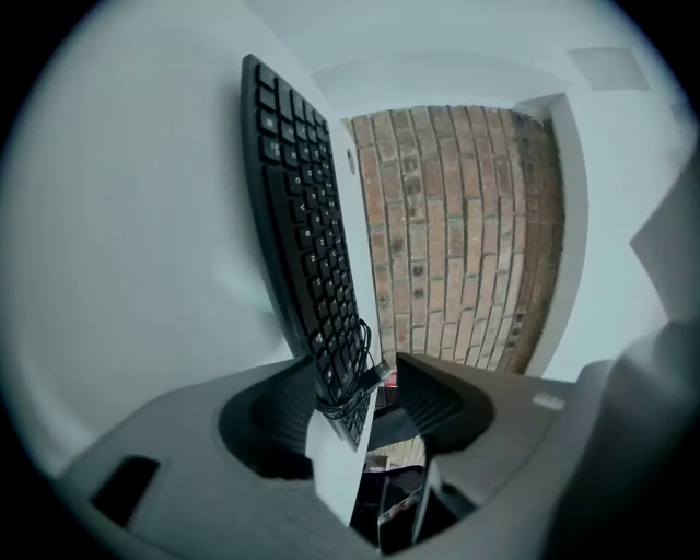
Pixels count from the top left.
(1) Depth check: which is nearer the camera, the spot at pixel 301,205 or the spot at pixel 468,147?
Solution: The spot at pixel 301,205 is in front.
(2) Depth check: which is nearer the camera, the spot at pixel 324,386 or the spot at pixel 505,268?
Solution: The spot at pixel 324,386 is in front.
(3) Depth check: which is nearer the camera, the spot at pixel 348,366 or the keyboard located at 301,219?
Solution: The keyboard located at 301,219 is in front.
(4) Depth check: which is nearer the camera, the spot at pixel 246,214 or the spot at pixel 319,165?
Solution: The spot at pixel 246,214 is in front.
(5) What's the 3D distance the keyboard located at 301,219 to the spot at pixel 324,386, in inches?
Solution: Looks like 5.3 inches.
